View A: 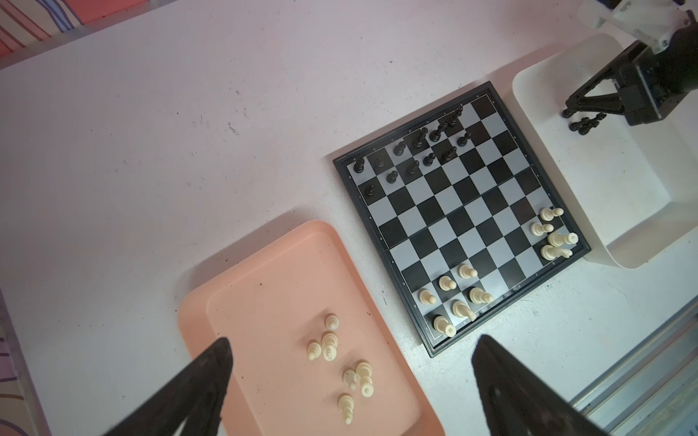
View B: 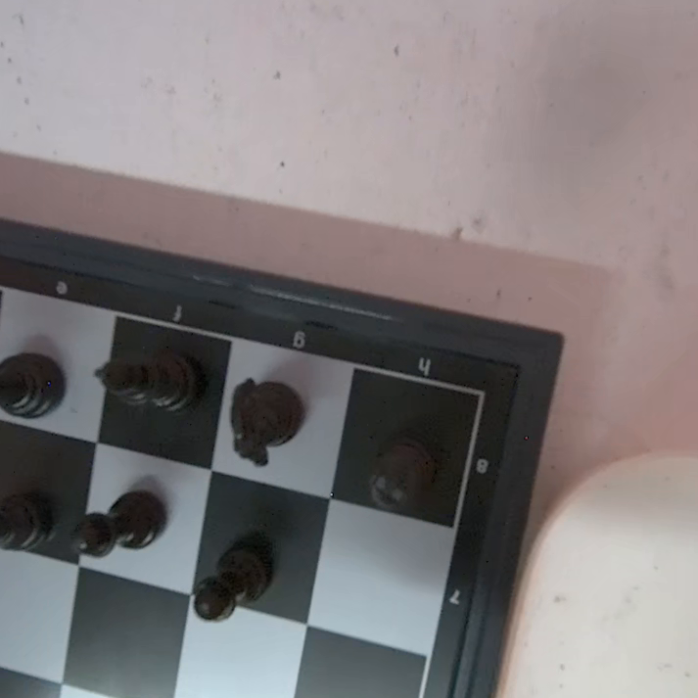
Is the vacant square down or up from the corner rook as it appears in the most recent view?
down
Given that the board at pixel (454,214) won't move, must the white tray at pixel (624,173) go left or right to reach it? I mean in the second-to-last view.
left
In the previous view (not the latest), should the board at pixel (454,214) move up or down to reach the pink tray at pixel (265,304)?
down
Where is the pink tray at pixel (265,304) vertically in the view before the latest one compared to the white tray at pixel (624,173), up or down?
down
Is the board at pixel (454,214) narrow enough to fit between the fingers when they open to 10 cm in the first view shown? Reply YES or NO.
NO
